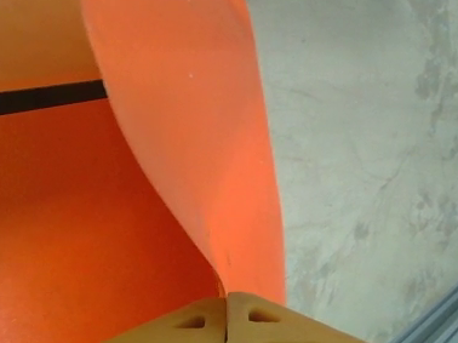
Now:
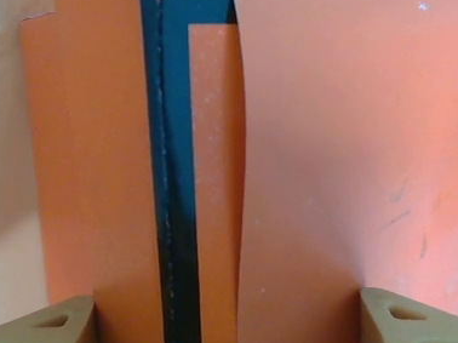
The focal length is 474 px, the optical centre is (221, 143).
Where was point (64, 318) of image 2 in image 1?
on the gripper
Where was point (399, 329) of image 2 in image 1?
on the gripper
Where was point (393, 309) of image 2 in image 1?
on the gripper
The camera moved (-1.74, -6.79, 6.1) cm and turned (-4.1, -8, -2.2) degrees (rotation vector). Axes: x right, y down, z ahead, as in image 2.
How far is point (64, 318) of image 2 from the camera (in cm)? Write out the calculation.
Match in image 1: it moves with the camera, so can't triangulate
Depth ≈ 8.3 cm
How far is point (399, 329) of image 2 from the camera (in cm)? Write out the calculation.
Match in image 1: it moves with the camera, so can't triangulate
Depth ≈ 7.5 cm
